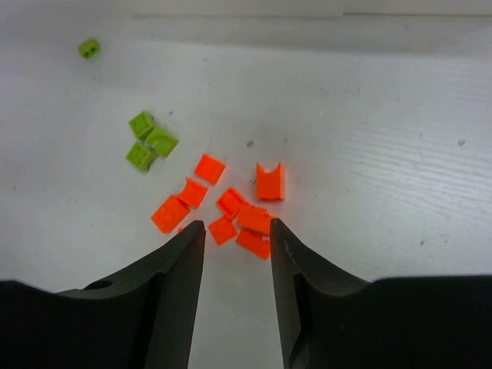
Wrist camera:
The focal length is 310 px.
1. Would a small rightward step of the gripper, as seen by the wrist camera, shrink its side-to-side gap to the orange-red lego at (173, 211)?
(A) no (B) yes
(A)
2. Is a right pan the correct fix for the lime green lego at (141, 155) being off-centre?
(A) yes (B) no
(B)
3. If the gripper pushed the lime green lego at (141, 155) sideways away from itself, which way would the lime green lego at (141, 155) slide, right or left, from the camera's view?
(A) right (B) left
(B)
